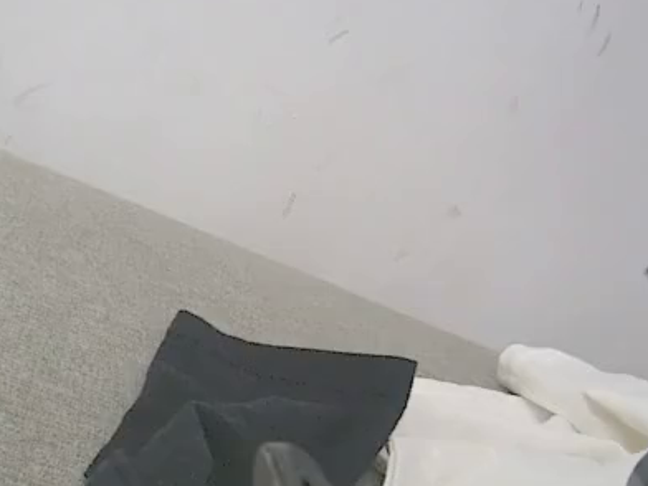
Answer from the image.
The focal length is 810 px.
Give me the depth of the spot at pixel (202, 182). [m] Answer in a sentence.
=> From the viewpoint of this photo, the spot at pixel (202, 182) is 0.666 metres away.
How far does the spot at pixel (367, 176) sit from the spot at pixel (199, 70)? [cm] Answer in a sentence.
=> The segment joining the spot at pixel (199, 70) and the spot at pixel (367, 176) has a length of 15.8 centimetres.
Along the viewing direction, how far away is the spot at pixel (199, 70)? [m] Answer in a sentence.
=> The spot at pixel (199, 70) sits 0.627 metres from the camera.
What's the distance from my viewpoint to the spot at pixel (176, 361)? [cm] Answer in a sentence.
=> Along the camera's viewing axis, the spot at pixel (176, 361) is 30.8 centimetres out.
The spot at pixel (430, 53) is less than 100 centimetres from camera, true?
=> Yes
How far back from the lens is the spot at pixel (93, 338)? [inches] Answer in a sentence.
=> The estimated depth of the spot at pixel (93, 338) from the camera is 12.1 inches.
